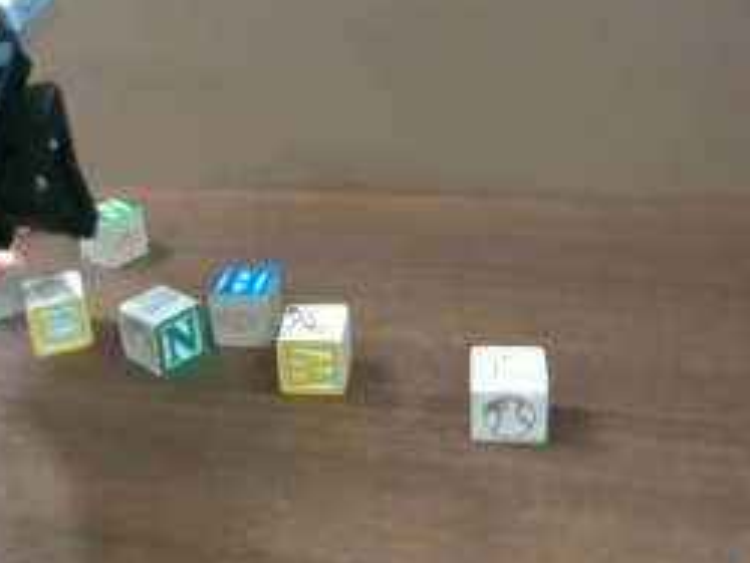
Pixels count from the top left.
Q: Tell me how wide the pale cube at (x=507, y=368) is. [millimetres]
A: It measures about 30 mm.
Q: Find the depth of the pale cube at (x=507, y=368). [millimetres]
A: Estimated at 398 mm.
